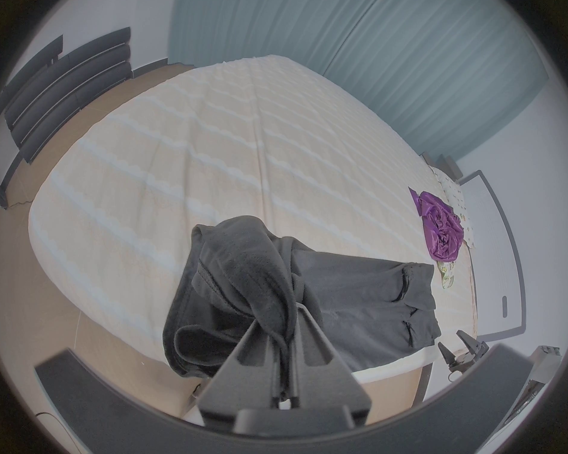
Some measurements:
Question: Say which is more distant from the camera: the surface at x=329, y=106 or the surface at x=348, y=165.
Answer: surface at x=329, y=106

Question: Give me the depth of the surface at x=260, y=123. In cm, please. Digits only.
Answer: 27.8

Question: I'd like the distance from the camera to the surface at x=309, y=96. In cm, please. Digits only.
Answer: 46.6

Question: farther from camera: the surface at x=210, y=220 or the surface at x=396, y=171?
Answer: surface at x=396, y=171

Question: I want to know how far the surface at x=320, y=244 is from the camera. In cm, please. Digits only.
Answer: 23.1

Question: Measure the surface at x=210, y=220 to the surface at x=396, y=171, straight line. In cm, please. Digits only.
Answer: 67.3

